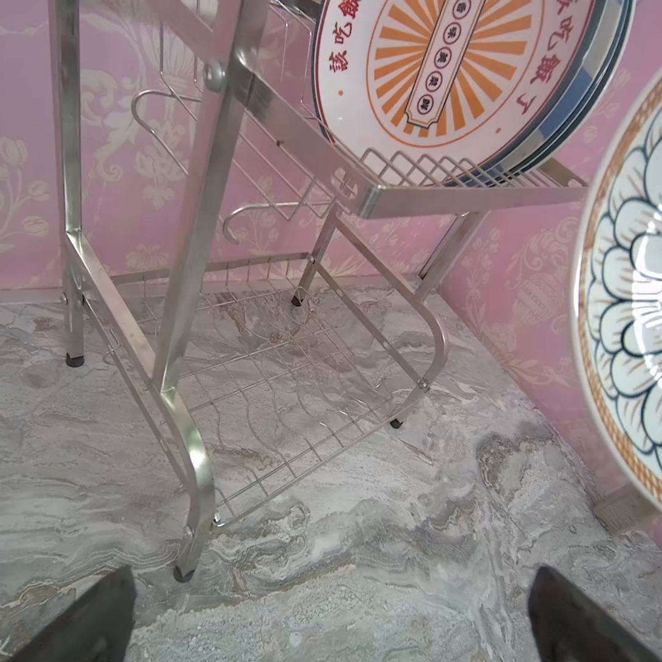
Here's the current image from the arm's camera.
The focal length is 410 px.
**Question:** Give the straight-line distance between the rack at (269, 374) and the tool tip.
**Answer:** 42.9 centimetres

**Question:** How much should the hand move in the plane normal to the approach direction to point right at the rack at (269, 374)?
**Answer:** left 7.3 centimetres, down 16.2 centimetres

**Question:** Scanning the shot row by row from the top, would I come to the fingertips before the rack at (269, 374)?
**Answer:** no

